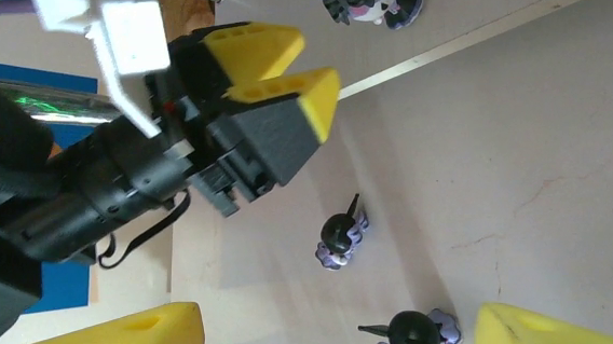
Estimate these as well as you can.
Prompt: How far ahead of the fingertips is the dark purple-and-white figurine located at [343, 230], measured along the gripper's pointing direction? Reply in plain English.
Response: The forward offset of the dark purple-and-white figurine located at [343, 230] from the gripper's fingertips along the tool axis is 0.227 m.

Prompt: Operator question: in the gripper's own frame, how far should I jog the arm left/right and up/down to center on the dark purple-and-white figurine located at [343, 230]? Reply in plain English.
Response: Aligning the claw with the dark purple-and-white figurine located at [343, 230] in gripper coordinates takes 0.005 m right and 0.132 m down.

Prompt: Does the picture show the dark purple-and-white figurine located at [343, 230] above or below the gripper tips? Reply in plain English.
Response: The dark purple-and-white figurine located at [343, 230] appears above the gripper tips in the picture.

